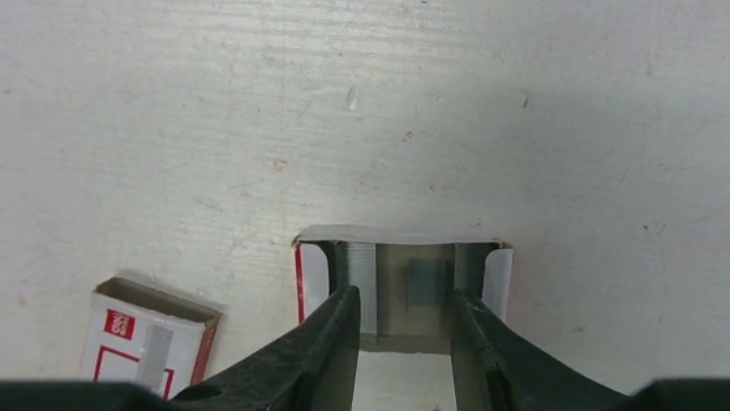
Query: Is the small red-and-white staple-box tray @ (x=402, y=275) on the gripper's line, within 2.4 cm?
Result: Yes
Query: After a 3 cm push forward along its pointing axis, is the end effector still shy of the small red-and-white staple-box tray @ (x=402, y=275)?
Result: No
